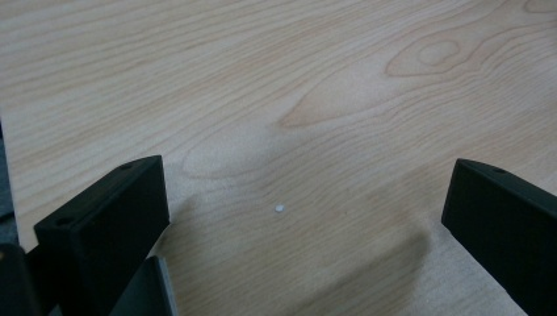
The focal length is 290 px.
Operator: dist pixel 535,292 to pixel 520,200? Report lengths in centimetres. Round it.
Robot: 2 cm
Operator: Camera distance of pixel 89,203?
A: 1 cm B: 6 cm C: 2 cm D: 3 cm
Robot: B
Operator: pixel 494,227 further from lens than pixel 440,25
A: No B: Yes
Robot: A
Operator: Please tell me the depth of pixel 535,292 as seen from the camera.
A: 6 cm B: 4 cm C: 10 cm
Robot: A
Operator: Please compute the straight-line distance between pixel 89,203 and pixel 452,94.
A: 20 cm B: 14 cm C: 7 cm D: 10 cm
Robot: B
